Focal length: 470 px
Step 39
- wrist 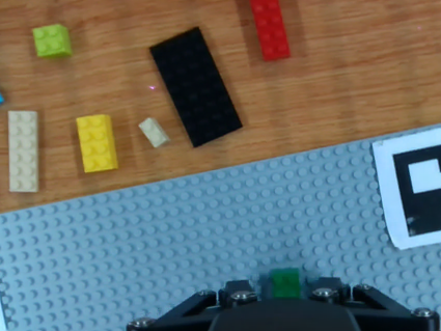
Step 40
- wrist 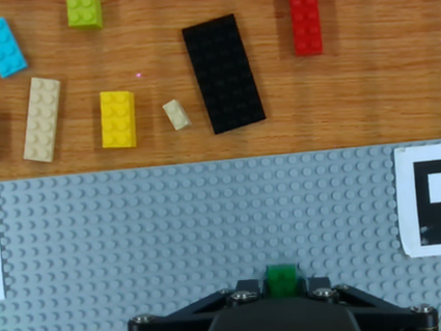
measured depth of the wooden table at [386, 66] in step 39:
28 cm
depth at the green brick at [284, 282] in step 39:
27 cm
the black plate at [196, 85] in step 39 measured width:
3 cm
